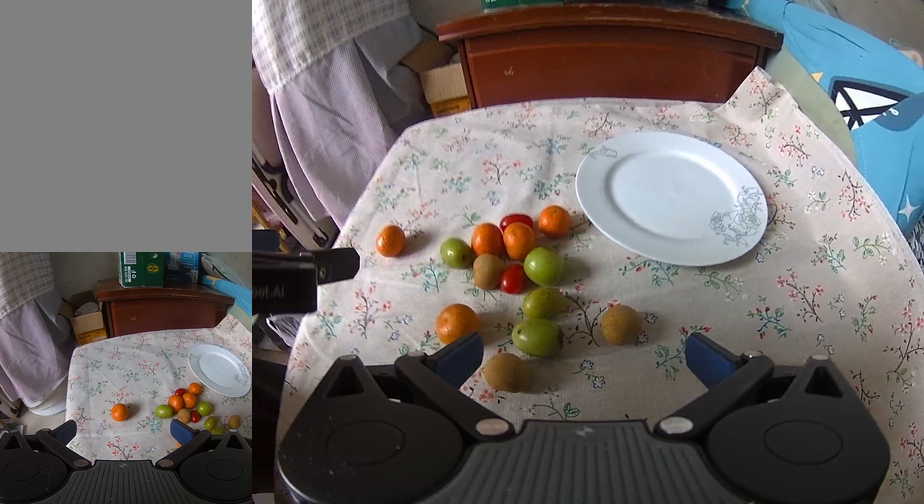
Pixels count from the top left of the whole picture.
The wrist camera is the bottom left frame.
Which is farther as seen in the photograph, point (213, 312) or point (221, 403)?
point (213, 312)

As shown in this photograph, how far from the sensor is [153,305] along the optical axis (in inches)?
15.60

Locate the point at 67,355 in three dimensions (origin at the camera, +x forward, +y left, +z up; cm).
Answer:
(56.7, 24.6, 9.8)

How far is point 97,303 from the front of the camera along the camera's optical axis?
2.144ft

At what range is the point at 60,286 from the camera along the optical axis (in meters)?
0.612

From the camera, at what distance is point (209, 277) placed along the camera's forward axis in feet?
1.546

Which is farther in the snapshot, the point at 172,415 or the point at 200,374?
the point at 200,374

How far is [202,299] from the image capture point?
377 millimetres

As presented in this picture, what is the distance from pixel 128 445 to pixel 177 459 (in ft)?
0.618

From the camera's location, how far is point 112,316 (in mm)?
411

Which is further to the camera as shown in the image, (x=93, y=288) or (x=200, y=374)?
(x=93, y=288)

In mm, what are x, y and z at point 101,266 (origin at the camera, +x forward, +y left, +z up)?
(593, 127, 591)

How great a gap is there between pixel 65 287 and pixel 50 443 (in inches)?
32.24

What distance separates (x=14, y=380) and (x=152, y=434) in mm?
517

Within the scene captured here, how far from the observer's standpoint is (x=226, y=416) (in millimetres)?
249

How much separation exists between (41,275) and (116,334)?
35.7cm

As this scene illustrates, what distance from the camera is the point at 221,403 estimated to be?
27.4 centimetres

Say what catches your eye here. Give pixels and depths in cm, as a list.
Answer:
- lone orange [119, 412]: 25.4 cm
